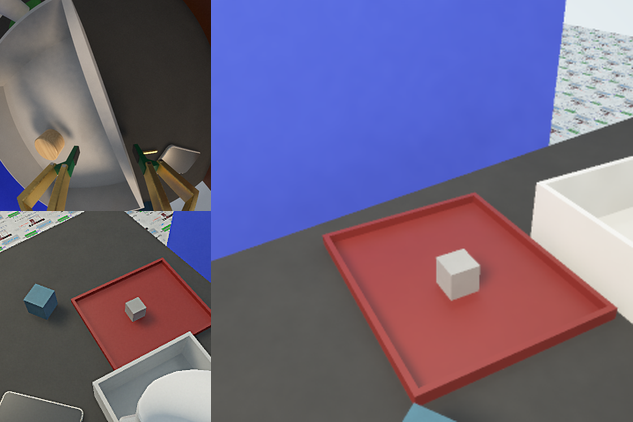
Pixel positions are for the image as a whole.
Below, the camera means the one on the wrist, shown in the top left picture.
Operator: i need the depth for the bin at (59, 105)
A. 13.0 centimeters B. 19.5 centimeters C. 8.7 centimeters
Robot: A
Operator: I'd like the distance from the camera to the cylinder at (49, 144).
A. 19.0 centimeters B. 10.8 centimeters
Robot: B
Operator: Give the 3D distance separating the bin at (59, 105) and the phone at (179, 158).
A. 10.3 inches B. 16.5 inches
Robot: A
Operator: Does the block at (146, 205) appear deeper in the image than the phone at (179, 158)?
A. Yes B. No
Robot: A
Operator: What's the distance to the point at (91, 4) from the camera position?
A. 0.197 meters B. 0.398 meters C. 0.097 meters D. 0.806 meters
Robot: C
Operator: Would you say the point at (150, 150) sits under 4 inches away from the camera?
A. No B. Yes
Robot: A
